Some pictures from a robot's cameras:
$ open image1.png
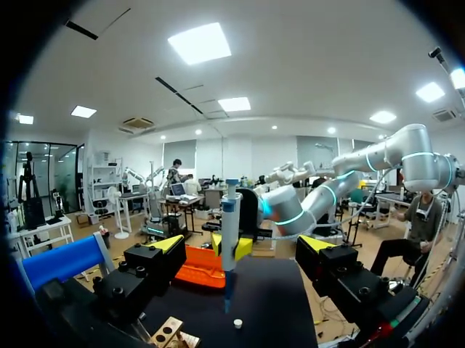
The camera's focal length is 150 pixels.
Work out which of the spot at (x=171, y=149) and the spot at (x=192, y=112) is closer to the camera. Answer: the spot at (x=192, y=112)
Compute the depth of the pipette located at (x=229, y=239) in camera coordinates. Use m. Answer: 0.2 metres
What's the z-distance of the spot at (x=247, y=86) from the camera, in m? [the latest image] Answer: 2.3 metres
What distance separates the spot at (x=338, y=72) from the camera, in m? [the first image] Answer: 1.4 metres
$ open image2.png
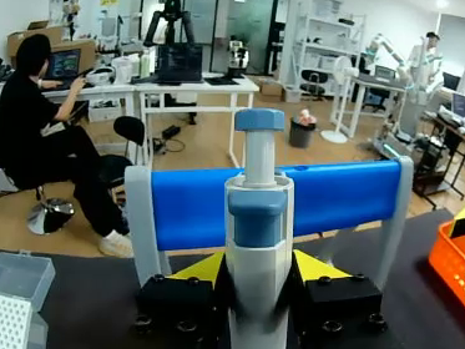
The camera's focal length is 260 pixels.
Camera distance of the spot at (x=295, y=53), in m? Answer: 4.2 metres
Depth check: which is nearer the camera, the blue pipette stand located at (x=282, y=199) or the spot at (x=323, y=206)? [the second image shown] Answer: the blue pipette stand located at (x=282, y=199)
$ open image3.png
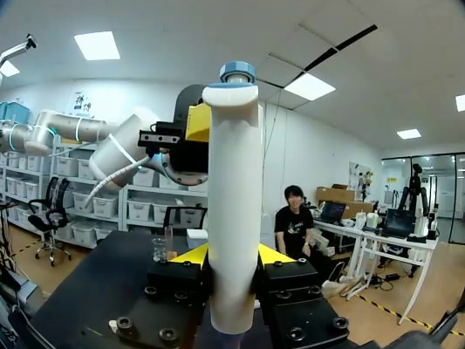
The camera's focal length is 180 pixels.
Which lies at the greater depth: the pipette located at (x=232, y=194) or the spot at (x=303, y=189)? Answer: the spot at (x=303, y=189)
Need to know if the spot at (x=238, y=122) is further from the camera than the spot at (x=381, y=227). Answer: no
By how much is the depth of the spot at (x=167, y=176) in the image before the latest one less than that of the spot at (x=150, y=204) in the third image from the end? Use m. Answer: 2.4 metres
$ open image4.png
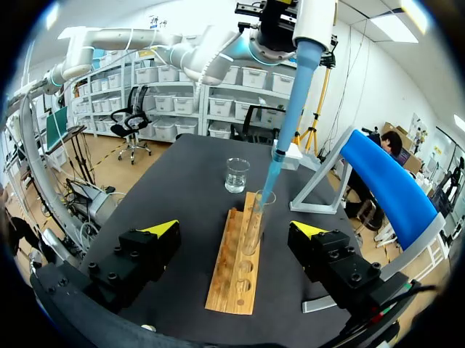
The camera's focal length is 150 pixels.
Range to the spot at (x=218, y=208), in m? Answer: 0.4 metres
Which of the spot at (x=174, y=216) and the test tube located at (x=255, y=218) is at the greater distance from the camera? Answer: the spot at (x=174, y=216)
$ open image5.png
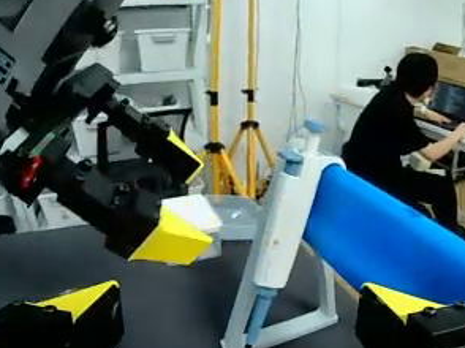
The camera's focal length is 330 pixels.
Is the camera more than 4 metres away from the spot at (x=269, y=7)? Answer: no
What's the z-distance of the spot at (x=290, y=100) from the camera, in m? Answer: 2.6 metres
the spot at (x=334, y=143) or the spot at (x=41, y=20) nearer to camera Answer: the spot at (x=41, y=20)
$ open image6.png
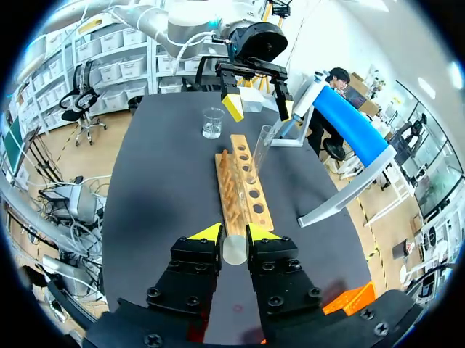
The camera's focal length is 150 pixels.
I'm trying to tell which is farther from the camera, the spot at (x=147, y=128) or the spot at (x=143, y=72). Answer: the spot at (x=143, y=72)
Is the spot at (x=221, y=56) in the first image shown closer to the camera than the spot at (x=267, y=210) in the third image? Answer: yes
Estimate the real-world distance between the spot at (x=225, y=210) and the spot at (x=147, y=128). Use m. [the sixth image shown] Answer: 0.4 metres
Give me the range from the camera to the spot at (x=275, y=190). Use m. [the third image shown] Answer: 3.1 metres
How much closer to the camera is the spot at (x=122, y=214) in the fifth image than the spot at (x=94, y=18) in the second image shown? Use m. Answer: 4.2 metres
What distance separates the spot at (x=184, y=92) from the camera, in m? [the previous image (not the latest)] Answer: 2.2 metres
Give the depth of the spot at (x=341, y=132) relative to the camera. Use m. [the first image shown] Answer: 4.1 metres
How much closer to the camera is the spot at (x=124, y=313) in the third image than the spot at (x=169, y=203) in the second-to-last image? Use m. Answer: 0.3 metres
